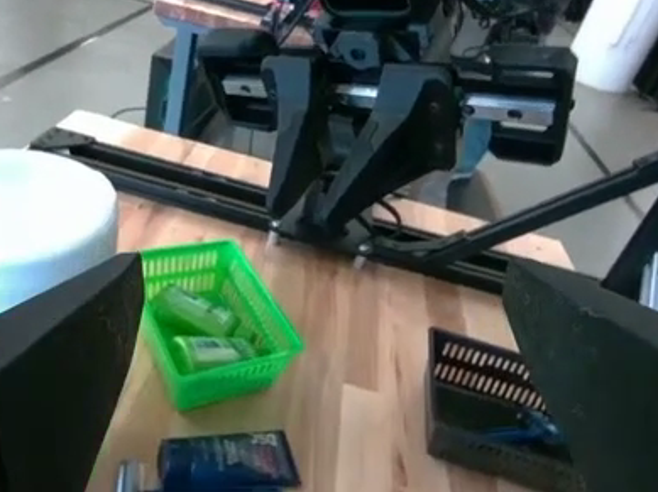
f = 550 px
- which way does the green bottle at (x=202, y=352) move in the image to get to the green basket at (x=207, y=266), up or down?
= up
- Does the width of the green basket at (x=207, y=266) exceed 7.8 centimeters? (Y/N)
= Y.
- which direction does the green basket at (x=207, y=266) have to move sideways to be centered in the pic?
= right
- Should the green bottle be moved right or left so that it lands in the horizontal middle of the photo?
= right
